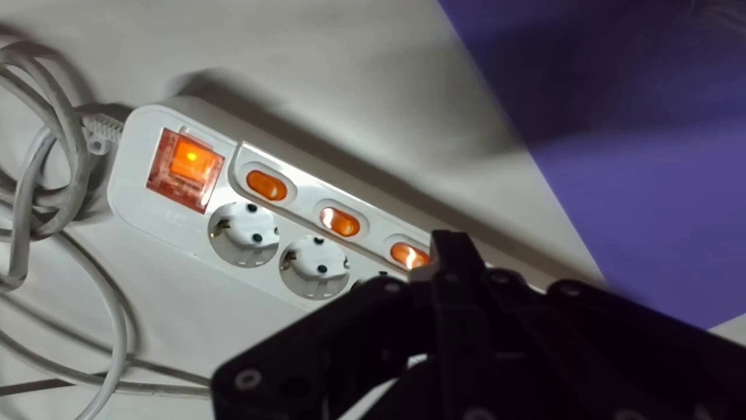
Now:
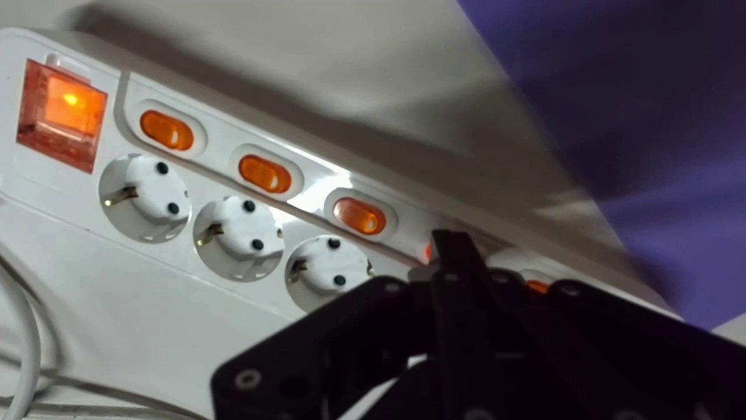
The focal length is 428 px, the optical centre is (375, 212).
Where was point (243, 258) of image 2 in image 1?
[310, 278]
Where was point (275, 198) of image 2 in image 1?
[346, 240]
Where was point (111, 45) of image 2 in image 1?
[216, 109]
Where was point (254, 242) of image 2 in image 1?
[319, 267]
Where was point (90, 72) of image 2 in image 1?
[213, 141]
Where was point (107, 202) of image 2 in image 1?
[212, 234]
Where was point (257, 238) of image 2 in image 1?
[322, 264]
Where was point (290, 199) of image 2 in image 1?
[357, 241]
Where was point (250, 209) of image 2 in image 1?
[319, 241]
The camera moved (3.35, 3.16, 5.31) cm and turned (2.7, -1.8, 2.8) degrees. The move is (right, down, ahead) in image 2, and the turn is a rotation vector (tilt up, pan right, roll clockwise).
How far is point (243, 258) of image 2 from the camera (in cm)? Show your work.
Same point in image 1: (310, 278)
Lens distortion: small
Corrected for the turn = (310, 278) rotated by (-2.7, 1.8, -2.8) degrees = (327, 301)
Disparity in x = 327 - 243 = 84 px
Pixels from centre = 327 - 375 = -48 px
Depth = (focal length * move right - pixels from centre * move ahead) / disparity = (428 * 3.35 - (-48) * 5.31) / 84 = (1433.8 - (-254.88)) / 84 = 1688.68 / 84 = 20.1 cm
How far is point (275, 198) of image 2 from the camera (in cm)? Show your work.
Same point in image 1: (346, 240)
Lens distortion: small
Corrected for the turn = (346, 240) rotated by (-2.7, 1.8, -2.8) degrees = (361, 261)
Disparity in x = 361 - 275 = 86 px
Pixels from centre = 361 - 375 = -14 px
Depth = (focal length * move right - pixels from centre * move ahead) / disparity = (428 * 3.35 - (-14) * 5.31) / 86 = (1433.8 - (-74.34)) / 86 = 1508.14 / 86 = 17.5 cm
